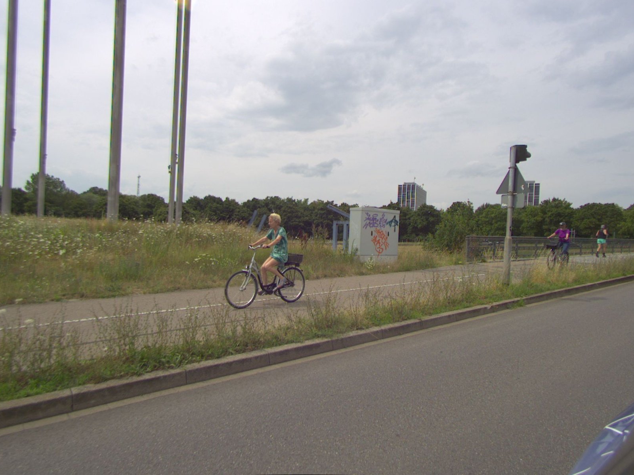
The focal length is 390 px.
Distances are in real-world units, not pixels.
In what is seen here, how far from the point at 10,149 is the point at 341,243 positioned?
41.9 feet

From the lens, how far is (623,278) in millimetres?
13709

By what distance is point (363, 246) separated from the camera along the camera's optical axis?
46.9 feet

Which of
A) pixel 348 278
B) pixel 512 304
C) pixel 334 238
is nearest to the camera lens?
pixel 512 304

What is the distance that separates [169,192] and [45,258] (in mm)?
11127

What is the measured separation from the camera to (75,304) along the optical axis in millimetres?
6467

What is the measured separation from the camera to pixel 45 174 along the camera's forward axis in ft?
64.5

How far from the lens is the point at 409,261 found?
13.4 m

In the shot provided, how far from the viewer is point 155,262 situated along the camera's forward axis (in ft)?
31.9

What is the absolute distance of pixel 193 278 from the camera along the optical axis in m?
8.62

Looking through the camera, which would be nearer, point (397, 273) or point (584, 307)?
point (584, 307)

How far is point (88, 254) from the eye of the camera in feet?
34.2

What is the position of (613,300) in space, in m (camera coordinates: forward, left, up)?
(9.66, -7.05, -1.44)

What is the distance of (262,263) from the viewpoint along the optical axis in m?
7.06

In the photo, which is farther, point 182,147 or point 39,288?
point 182,147

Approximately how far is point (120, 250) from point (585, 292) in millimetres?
13271

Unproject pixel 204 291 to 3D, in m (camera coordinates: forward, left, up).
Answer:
(8.21, 2.37, -1.09)

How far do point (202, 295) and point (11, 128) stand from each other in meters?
11.5

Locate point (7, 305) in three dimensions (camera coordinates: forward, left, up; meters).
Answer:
(6.29, 5.08, -1.07)

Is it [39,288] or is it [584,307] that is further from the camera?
[584,307]

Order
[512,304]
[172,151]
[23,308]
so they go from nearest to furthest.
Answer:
1. [23,308]
2. [512,304]
3. [172,151]

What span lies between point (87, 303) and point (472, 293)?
7453 mm

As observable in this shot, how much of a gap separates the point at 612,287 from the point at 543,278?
115 inches
